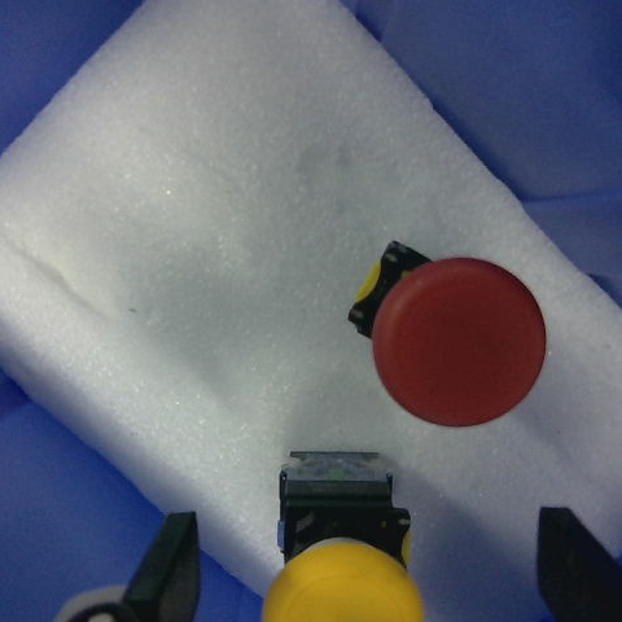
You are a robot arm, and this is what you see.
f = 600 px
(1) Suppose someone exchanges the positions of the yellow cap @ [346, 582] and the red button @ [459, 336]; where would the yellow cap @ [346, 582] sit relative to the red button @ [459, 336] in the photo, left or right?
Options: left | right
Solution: right
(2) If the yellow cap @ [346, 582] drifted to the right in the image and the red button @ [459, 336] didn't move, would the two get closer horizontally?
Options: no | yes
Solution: yes
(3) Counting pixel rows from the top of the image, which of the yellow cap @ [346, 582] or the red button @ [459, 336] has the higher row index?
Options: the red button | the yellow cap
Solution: the yellow cap
